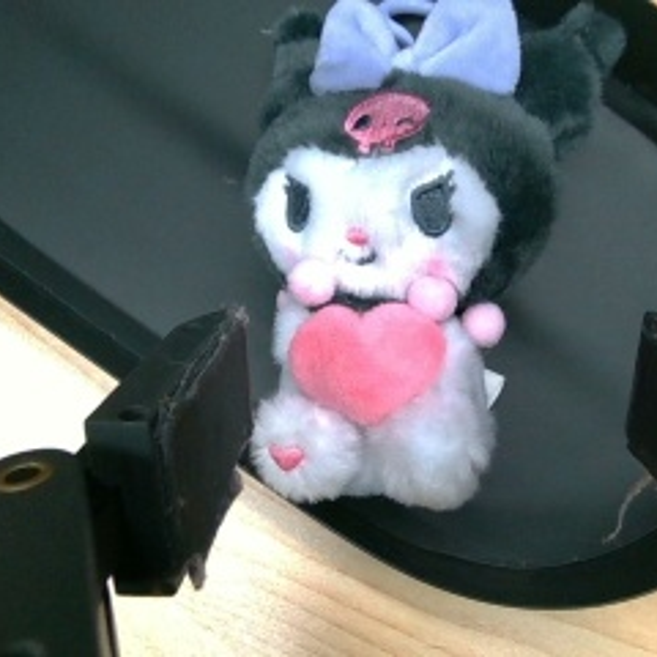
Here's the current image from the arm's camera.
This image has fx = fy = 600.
Set the gripper width for the pink heart at (365, 357): how wide is it? Tell me briefly.
Best guess: 3.0 centimeters.
